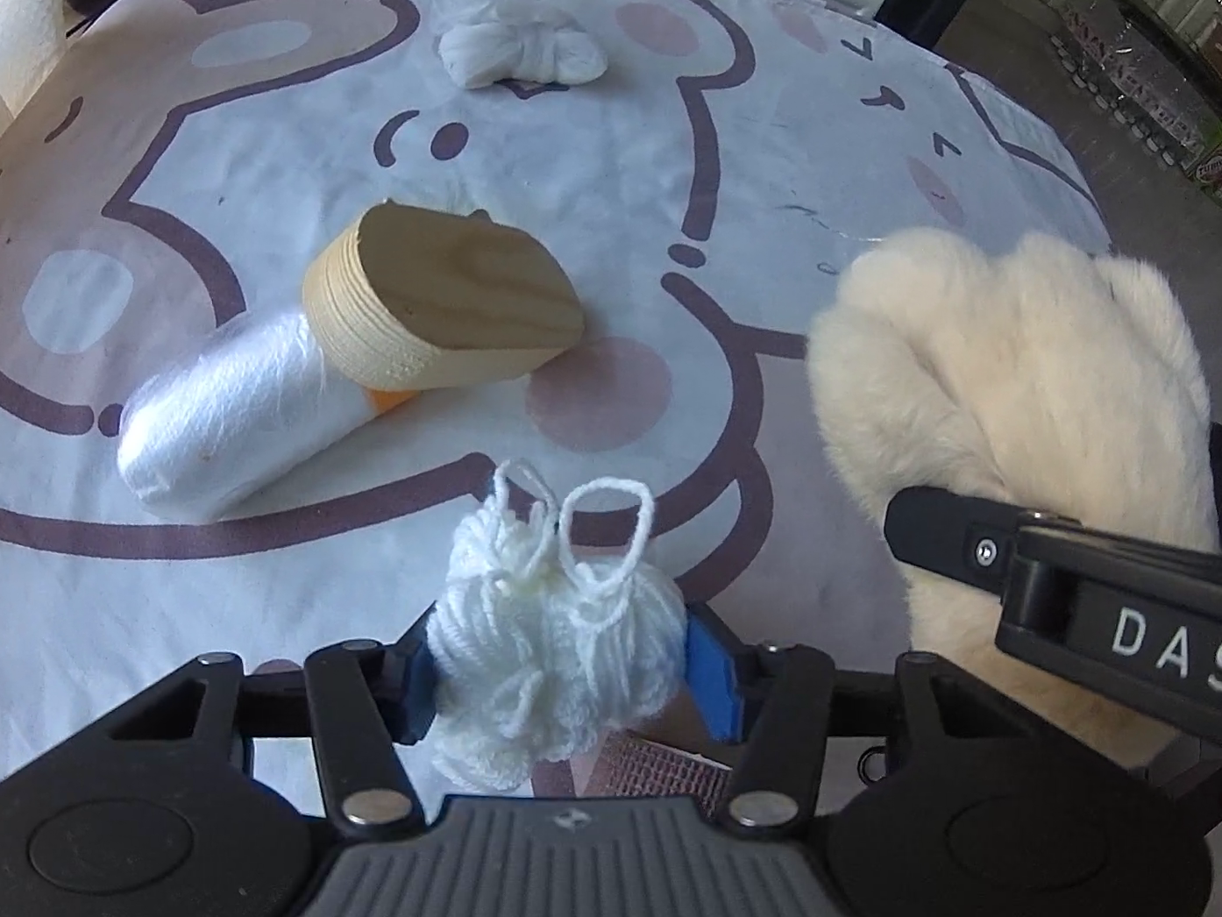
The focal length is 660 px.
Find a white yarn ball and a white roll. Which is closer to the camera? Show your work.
White yarn ball: pixel (554, 650), depth ≈ 12.3 cm
White roll: pixel (232, 415), depth ≈ 16.0 cm
Comparison: 12.3 < 16.0
Answer: white yarn ball
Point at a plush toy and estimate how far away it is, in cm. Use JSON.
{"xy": [1036, 376], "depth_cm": 10.5}
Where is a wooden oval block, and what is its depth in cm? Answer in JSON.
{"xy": [418, 301], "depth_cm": 14.6}
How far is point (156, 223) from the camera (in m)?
0.215
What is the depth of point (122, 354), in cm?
19.5
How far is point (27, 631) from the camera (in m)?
0.159
